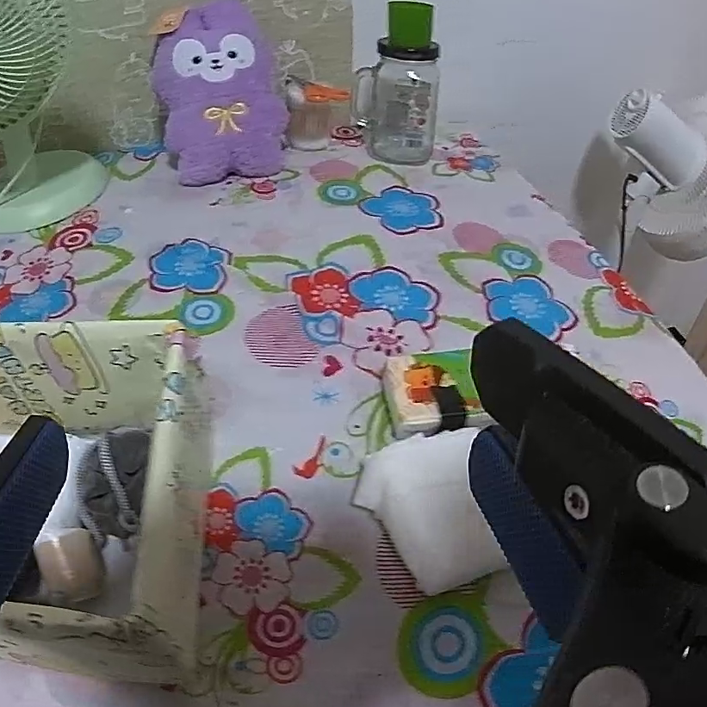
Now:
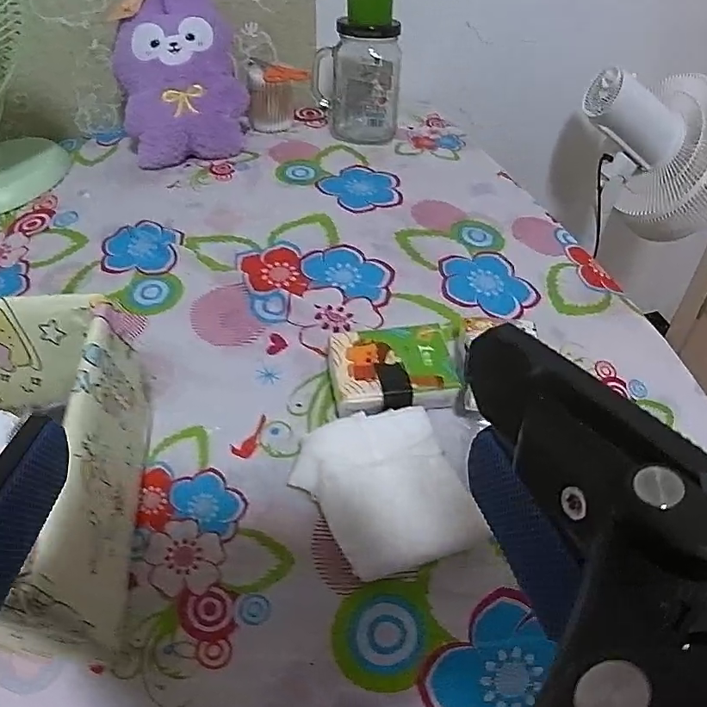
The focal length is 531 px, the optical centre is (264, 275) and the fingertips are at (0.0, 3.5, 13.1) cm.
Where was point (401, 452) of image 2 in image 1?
[459, 472]
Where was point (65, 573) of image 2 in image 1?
[164, 602]
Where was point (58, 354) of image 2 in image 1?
[128, 378]
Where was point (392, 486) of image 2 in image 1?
[450, 505]
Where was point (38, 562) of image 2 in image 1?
[137, 590]
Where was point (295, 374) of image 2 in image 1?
[352, 395]
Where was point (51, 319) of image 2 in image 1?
[123, 344]
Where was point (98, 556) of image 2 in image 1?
[184, 581]
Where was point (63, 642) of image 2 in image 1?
[147, 666]
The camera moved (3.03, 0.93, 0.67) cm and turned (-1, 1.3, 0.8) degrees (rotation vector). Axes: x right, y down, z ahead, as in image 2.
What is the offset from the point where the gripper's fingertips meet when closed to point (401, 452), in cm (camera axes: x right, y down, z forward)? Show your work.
Same point in image 1: (459, 472)
Lens distortion: too large to triangulate
Depth by eye ≈ 25.7 cm
Right of the camera ≈ 7.1 cm
Down from the camera ≈ 9.1 cm
From the fingertips = (right, down, depth) − fingertips = (7.1, 9.1, 25.7) − (0.0, 3.5, 13.1) = (7.1, 5.6, 12.6) cm
Is that point where the fingertips would close? no
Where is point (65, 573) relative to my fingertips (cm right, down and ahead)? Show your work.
Same point in image 1: (164, 602)
Lens distortion: too large to triangulate
Depth by eye ≈ 14.8 cm
Right of the camera ≈ -6.7 cm
Down from the camera ≈ 9.9 cm
From the fingertips = (right, down, depth) − fingertips = (-6.7, 9.9, 14.8) − (0.0, 3.5, 13.1) = (-6.7, 6.4, 1.7) cm
Is that point where the fingertips would close? no
